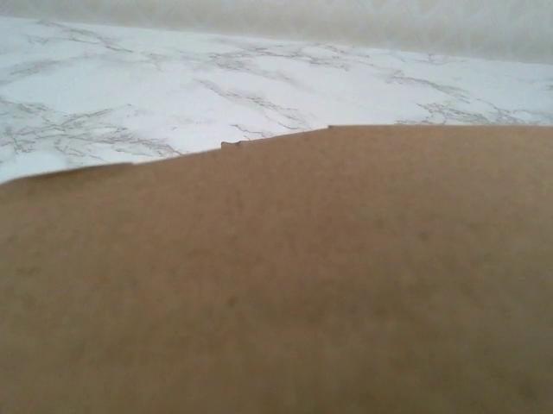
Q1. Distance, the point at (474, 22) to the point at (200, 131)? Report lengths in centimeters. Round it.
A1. About 42cm.

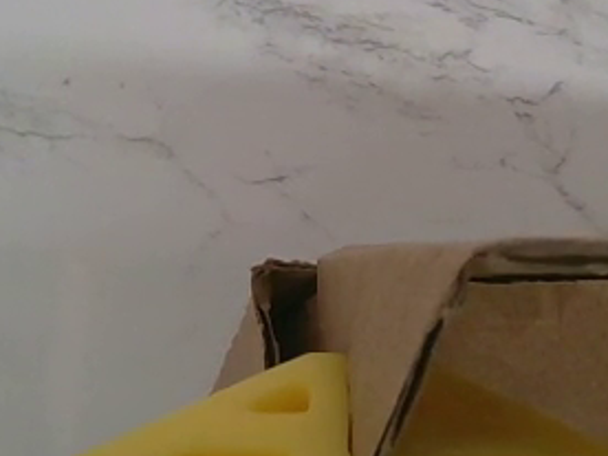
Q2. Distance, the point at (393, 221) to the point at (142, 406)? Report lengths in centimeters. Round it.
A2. About 10cm.

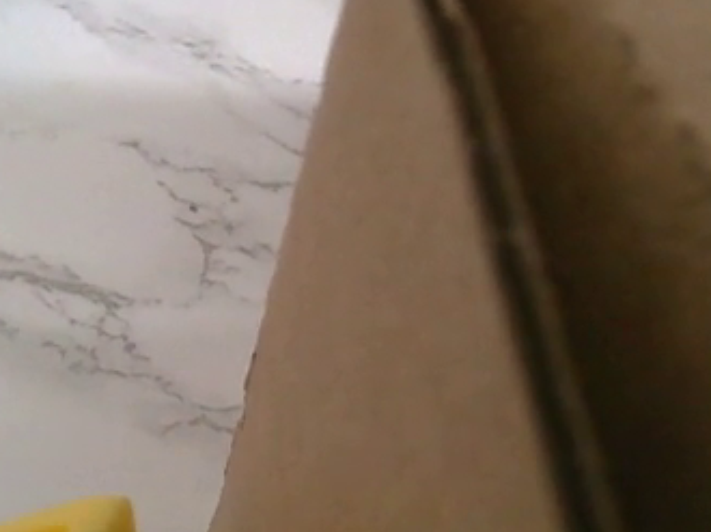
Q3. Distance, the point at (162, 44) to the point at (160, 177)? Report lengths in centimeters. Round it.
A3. About 6cm.

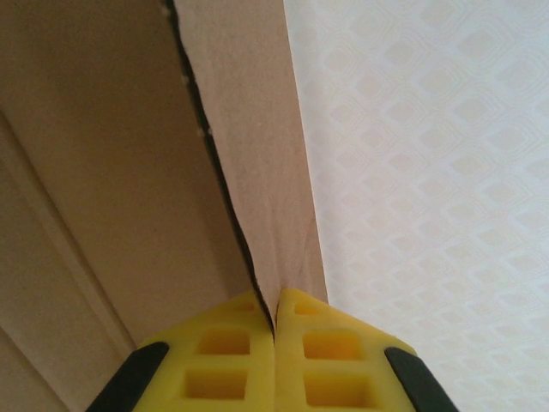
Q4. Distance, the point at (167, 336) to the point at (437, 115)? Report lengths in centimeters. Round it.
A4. About 38cm.

